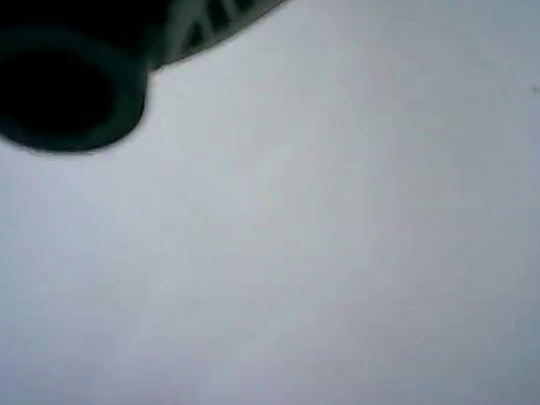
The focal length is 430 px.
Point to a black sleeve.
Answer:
[52, 91]

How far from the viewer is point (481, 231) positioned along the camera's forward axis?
220mm

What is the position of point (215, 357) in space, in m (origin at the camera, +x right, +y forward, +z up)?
(-0.032, 0.261, -0.092)

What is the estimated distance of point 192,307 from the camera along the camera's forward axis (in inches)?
9.68

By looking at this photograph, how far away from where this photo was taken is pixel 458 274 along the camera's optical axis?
9.11 inches

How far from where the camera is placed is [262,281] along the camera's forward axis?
23.7cm

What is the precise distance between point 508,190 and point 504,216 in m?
0.01

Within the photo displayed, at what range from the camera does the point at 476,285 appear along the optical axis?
0.768 ft

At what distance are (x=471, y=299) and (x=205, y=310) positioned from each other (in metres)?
0.15

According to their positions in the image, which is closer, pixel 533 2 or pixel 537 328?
pixel 533 2

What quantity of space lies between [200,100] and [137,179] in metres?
0.05

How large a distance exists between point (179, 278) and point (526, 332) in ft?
0.65

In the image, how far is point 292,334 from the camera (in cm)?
25.3

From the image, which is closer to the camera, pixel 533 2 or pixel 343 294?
pixel 533 2

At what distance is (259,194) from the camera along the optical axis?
215 mm

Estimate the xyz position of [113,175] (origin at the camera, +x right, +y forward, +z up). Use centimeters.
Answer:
(-7.6, 21.3, 1.3)

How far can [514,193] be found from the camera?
0.689ft

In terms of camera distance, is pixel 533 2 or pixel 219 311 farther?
pixel 219 311
